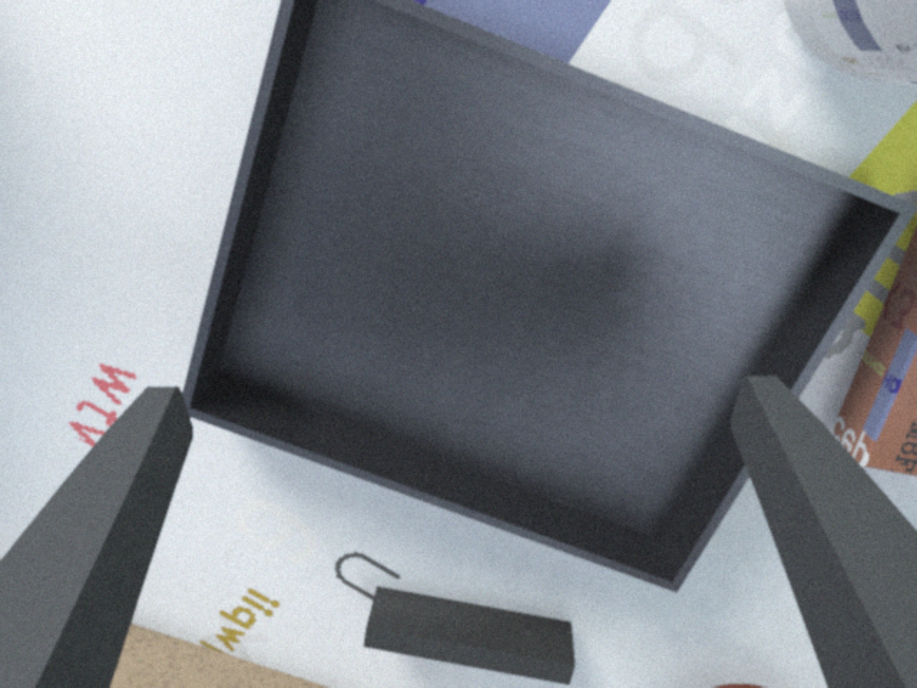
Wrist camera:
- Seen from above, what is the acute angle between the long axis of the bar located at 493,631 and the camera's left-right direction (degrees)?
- ~9 deg.
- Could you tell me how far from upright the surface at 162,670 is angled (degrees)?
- ~0 deg.
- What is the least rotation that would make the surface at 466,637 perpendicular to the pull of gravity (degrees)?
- ~89 deg.
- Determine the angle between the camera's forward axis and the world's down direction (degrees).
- ~22 deg.
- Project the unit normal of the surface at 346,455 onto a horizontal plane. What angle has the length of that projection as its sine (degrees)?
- ~90 deg.
